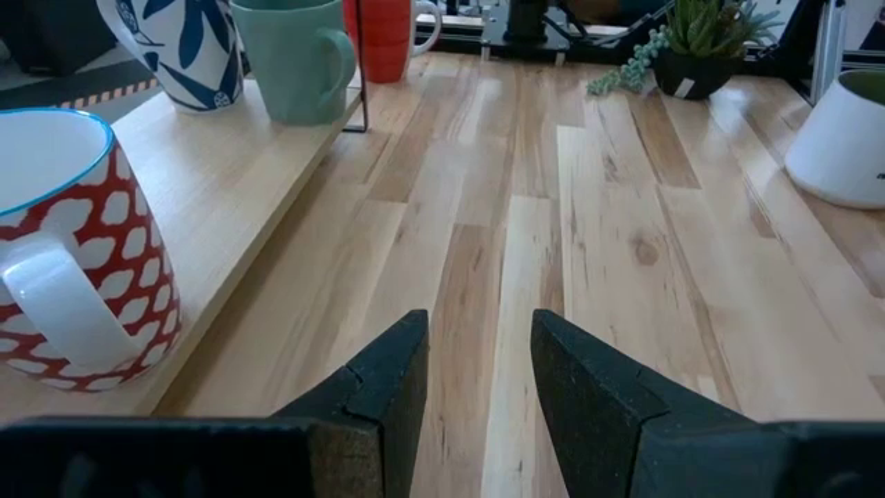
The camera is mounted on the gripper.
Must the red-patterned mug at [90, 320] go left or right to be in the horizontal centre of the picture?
Right
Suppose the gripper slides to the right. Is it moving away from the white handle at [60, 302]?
Yes
